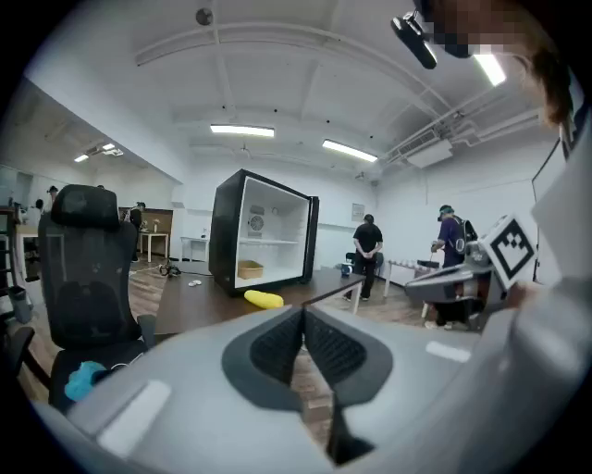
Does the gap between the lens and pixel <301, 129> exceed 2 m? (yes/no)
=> yes
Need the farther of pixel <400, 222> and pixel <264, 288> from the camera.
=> pixel <400, 222>
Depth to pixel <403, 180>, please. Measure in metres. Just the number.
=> 3.46
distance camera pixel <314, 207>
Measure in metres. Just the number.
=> 0.77
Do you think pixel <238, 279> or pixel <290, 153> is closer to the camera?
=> pixel <238, 279>
